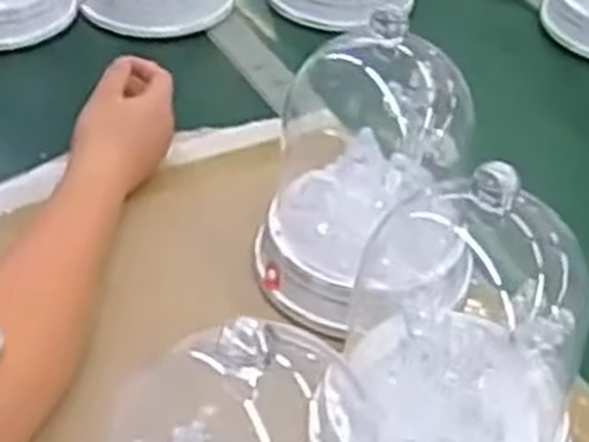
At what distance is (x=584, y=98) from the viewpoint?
3.380 feet

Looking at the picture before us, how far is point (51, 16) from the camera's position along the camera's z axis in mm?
957

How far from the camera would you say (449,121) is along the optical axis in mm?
640

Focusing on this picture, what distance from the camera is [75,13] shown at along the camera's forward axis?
38.70 inches

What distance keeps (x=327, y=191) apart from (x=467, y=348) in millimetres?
222

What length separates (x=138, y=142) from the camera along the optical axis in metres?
0.754

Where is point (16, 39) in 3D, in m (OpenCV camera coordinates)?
(-0.262, -0.171, 0.940)

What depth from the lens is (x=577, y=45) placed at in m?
0.972

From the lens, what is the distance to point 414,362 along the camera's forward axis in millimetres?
538

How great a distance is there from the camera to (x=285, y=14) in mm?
1025

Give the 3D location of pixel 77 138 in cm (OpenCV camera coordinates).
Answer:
(-15.8, -6.1, 73.4)

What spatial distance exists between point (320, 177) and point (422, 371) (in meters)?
0.230

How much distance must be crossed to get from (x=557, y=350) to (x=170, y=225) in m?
0.326

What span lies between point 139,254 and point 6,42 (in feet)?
1.070

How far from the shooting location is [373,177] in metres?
0.704

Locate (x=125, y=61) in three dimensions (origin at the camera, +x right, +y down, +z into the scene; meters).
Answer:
(-0.135, -0.128, 0.795)

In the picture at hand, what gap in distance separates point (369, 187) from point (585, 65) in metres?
0.425

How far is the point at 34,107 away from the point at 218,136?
0.581 feet
